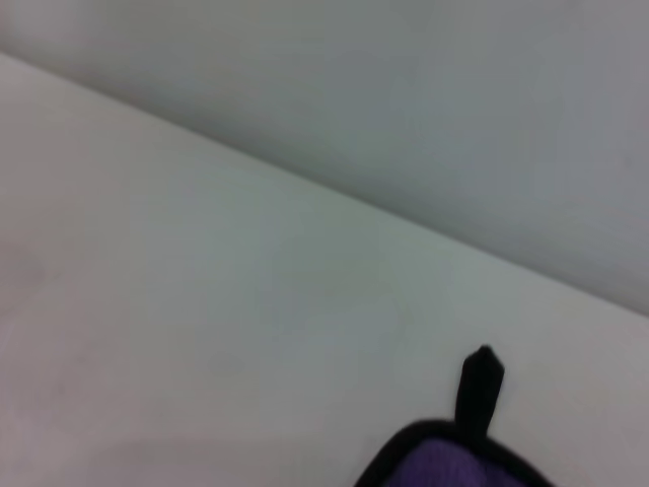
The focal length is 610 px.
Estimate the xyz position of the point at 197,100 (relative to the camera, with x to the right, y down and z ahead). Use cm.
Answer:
(-10.0, -10.8, 46.2)

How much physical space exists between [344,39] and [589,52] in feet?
0.466

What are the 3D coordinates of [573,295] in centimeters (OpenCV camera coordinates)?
(16.3, 3.4, 41.7)

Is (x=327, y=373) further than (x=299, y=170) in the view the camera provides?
No

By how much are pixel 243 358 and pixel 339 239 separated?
0.116 m

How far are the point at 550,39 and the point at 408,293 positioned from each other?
0.547ft

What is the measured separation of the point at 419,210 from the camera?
0.447m

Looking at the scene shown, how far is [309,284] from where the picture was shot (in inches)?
14.96

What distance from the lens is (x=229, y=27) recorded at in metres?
0.411

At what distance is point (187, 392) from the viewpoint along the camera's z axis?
1.022 feet

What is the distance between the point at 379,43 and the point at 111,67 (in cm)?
22.4

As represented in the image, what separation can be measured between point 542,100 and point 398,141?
97 millimetres

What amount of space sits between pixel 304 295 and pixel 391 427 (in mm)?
97

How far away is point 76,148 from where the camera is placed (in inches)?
17.34

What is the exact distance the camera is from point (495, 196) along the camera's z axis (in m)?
0.414

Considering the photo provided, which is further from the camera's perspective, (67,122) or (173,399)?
(67,122)

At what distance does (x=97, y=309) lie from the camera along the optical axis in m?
0.335

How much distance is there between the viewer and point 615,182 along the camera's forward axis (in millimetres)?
375

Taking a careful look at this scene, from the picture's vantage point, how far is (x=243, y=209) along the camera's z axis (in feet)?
1.379

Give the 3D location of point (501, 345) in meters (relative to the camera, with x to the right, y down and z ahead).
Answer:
(0.102, 0.061, 0.371)
